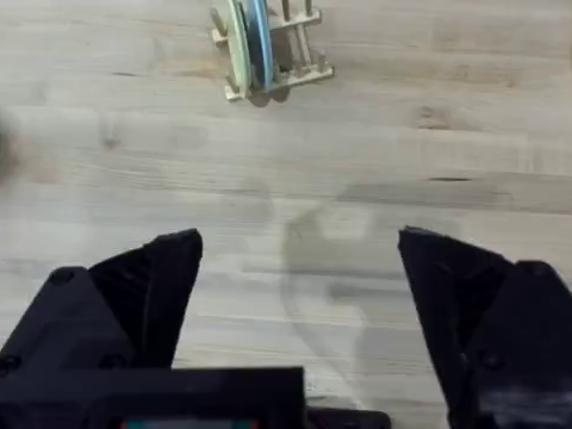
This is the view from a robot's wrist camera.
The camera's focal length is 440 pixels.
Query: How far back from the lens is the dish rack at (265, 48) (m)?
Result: ~0.403 metres.
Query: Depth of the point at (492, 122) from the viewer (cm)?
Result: ~50.4 centimetres.
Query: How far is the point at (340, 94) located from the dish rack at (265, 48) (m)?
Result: ~0.138 metres.
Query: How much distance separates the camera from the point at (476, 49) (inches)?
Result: ~19.9 inches.
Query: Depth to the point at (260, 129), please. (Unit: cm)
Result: ~51.7 centimetres.
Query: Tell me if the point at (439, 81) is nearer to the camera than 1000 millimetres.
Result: Yes.
